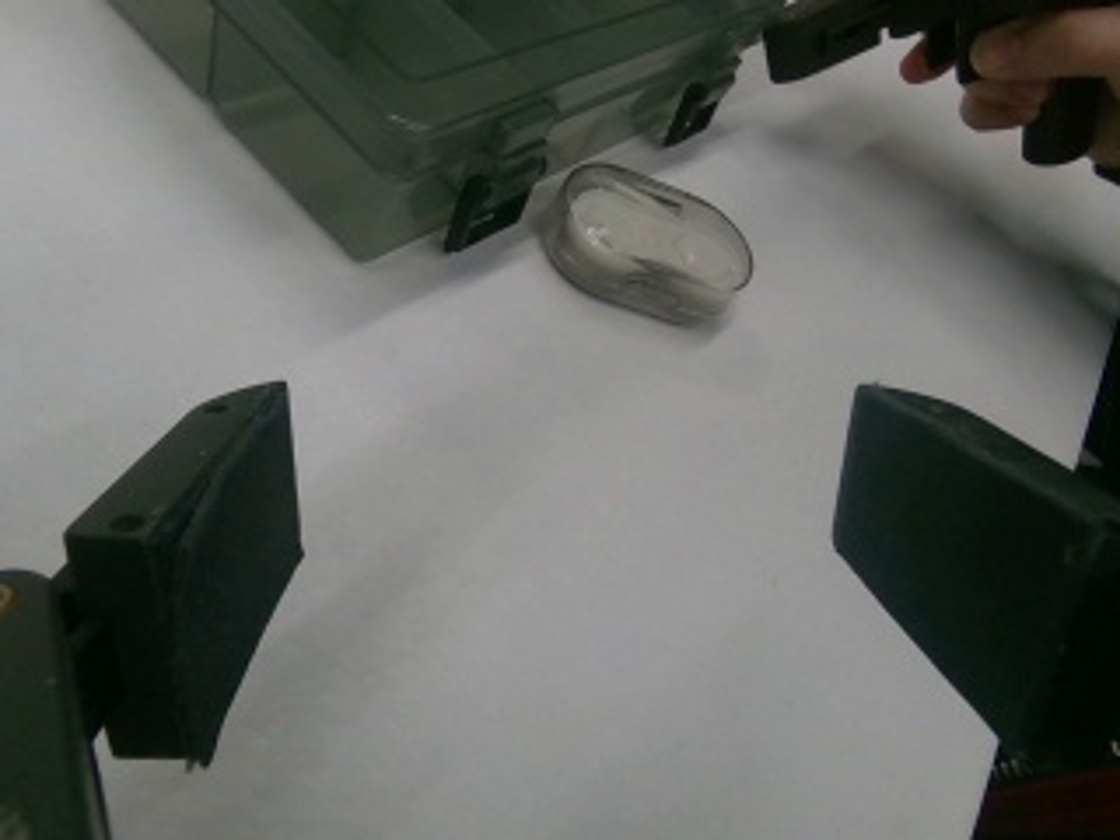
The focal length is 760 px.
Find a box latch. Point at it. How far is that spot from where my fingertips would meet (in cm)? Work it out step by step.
Where the fingertips would meet: pixel (558, 433), depth ≈ 11.2 cm
Box latch: pixel (509, 173), depth ≈ 19.2 cm
Forward = object depth - fingertip depth = 19.2 - 11.2 = 8.0 cm
Right of the fingertips ≈ -0.5 cm
Down from the fingertips ≈ -6.5 cm
Total distance = √(forward² + right² + down²) = √(8.0² + (-0.5)² + (-6.5)²) = 10.3 cm
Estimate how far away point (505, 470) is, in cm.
18.0
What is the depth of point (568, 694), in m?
0.157
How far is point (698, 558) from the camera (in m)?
0.189
